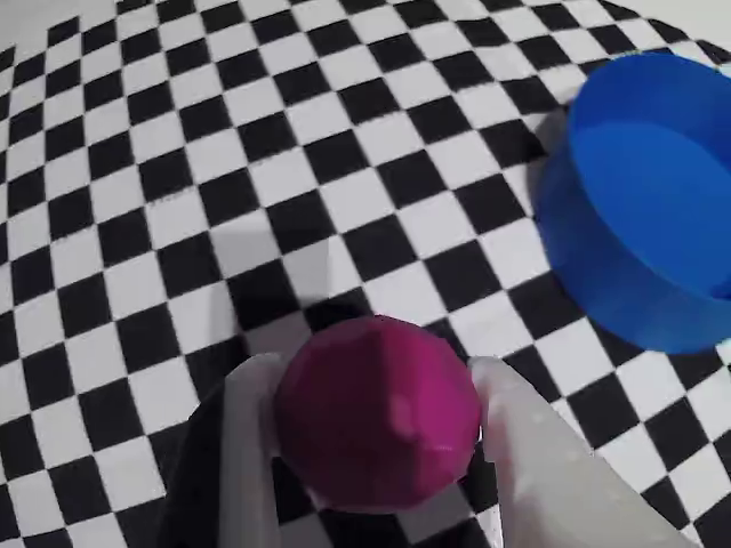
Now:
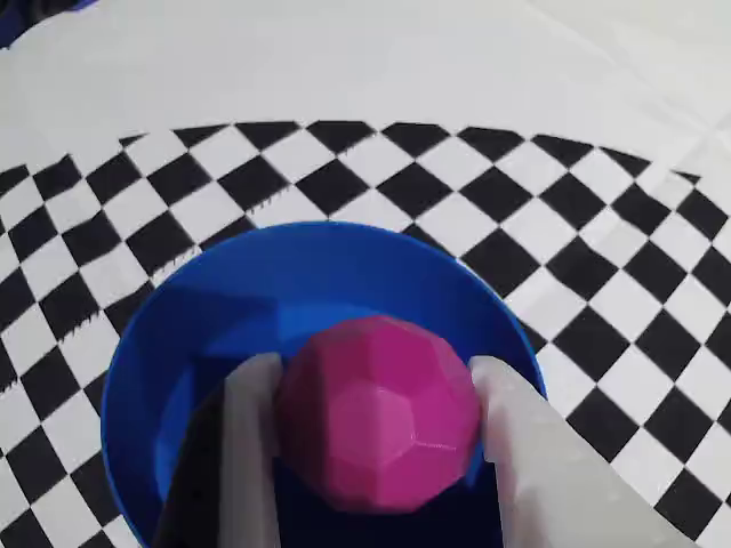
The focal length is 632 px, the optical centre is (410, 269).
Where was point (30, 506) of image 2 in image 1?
[395, 210]
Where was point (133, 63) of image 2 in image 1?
out of view
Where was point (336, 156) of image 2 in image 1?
[665, 43]
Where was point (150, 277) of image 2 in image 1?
[534, 71]
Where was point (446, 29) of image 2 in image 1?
out of view
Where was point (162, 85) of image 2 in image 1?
out of view
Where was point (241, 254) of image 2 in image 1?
[649, 66]
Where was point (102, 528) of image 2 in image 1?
[476, 236]
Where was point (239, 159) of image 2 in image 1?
[597, 19]
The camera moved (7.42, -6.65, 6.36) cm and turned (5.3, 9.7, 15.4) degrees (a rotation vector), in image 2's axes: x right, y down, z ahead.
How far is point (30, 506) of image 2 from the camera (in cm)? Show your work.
Same point in image 1: (395, 210)
Lens distortion: too large to triangulate
Depth by eye ≈ 14.2 cm
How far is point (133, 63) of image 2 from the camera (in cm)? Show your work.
Same point in image 1: out of view, so can't triangulate
Depth by eye ≈ 25.1 cm
